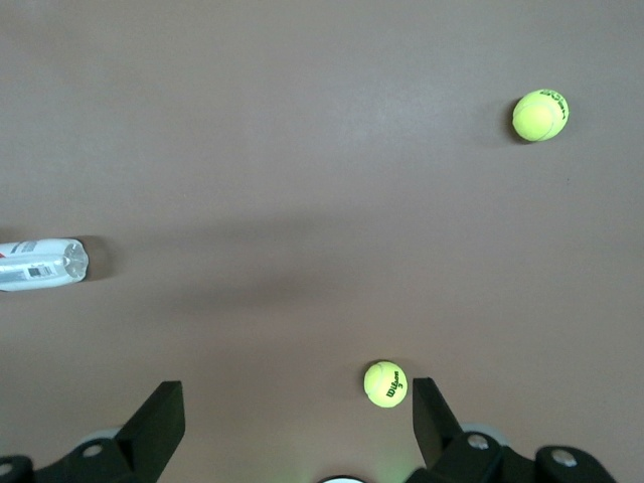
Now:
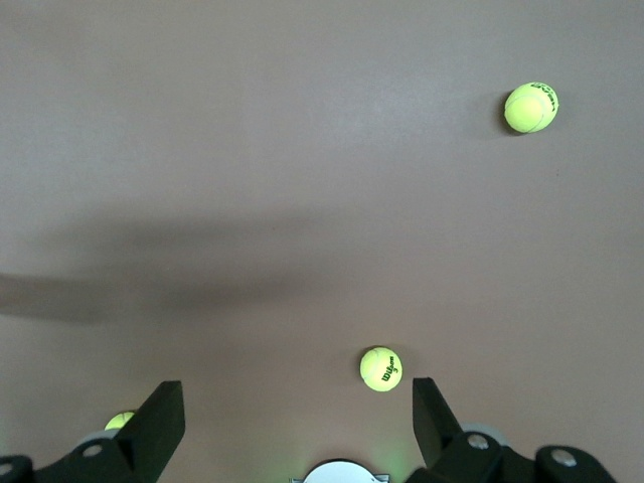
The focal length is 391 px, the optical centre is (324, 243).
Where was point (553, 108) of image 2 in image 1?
[564, 116]
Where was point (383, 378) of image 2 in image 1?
[388, 394]
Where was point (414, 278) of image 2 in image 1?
[419, 290]
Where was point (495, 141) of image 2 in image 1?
[503, 150]
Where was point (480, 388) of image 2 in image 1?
[488, 404]
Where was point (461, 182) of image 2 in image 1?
[468, 192]
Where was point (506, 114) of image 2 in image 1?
[514, 122]
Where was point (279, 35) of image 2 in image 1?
[280, 43]
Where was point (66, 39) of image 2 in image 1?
[66, 48]
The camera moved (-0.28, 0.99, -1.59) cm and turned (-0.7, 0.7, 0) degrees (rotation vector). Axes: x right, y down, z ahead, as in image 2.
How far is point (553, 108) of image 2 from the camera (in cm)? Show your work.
Same point in image 1: (564, 116)
Lens distortion: small
With the camera's turn undone = (564, 116) rotated by (0.7, -0.7, 0) degrees = (558, 112)
Disparity in x = 558 - 553 = 5 px, too small to triangulate
Depth by eye ≈ 53.1 cm
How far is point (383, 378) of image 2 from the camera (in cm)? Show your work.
Same point in image 1: (388, 394)
Lens distortion: small
With the camera's turn undone = (388, 394) rotated by (0.7, -0.7, 0) degrees = (383, 388)
Disparity in y = 388 - 378 = 10 px
Pixels from centre = 388 - 243 = 145 px
Depth = (focal length × move down - pixels from centre × move ahead) / disparity = (391 × 0.99 - 145 × (-1.59)) / 10 = (387.09 - (-230.55)) / 10 = 617.64 / 10 = 61.8 cm
